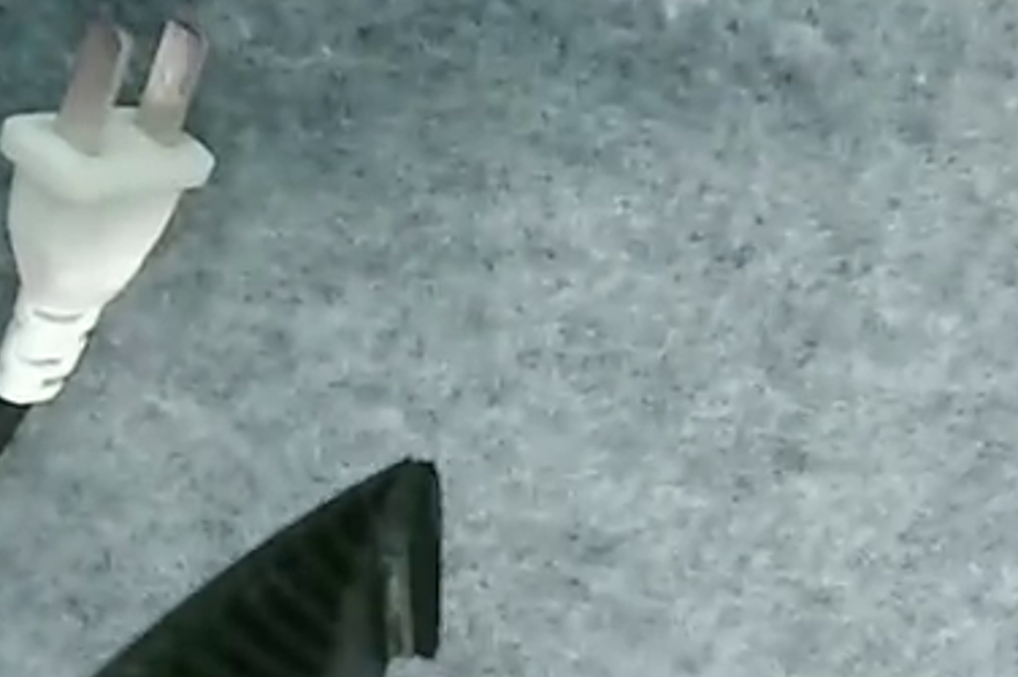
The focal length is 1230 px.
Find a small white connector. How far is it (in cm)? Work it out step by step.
Pixel: (104, 169)
Endpoints: (1, 147), (150, 251)
Apparent size = sqrt((150 - 1)**2 + (251 - 147)**2) = 182 px
Real size ~ 2.2 cm
Depth = focal length * real size / apparent size = 1230 * 2.2 / 182 = 14.9 cm
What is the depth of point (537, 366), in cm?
17.2
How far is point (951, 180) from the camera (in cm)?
16.8
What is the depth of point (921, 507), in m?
0.176
